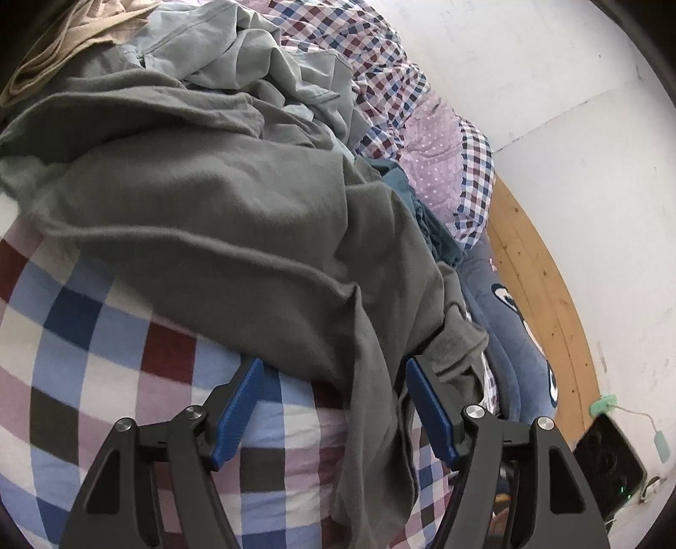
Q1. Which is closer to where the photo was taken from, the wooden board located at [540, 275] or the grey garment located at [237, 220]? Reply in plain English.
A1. The grey garment, I think.

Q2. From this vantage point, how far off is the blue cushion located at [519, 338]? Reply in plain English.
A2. 23.5in.

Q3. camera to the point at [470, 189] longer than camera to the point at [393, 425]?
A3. yes

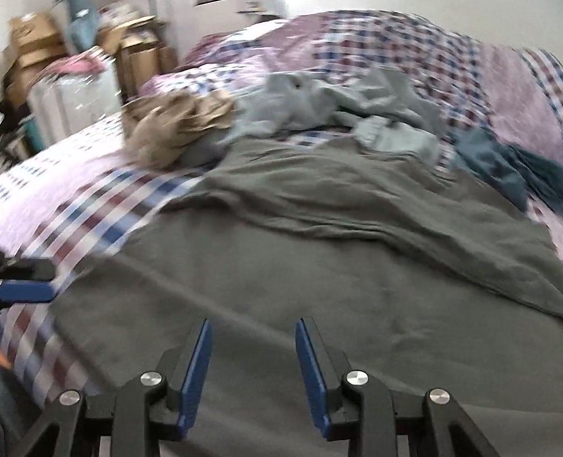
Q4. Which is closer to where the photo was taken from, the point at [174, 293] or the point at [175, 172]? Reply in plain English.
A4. The point at [174, 293], I think.

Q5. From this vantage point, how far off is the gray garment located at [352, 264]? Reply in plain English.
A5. 8.3in.

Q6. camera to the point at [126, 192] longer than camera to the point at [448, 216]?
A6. yes

